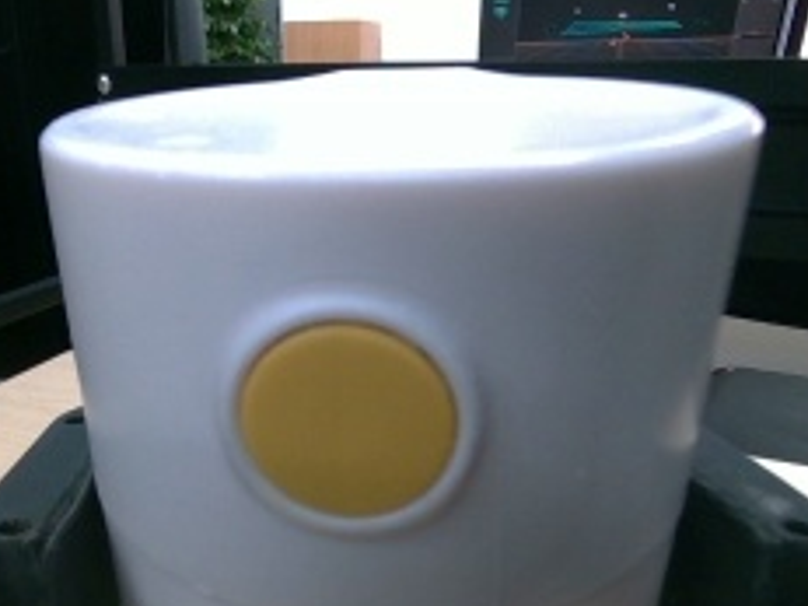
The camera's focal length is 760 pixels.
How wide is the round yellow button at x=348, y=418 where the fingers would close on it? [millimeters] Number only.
15
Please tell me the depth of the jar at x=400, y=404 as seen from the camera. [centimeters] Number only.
5.3
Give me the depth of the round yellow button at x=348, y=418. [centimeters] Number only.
5.3
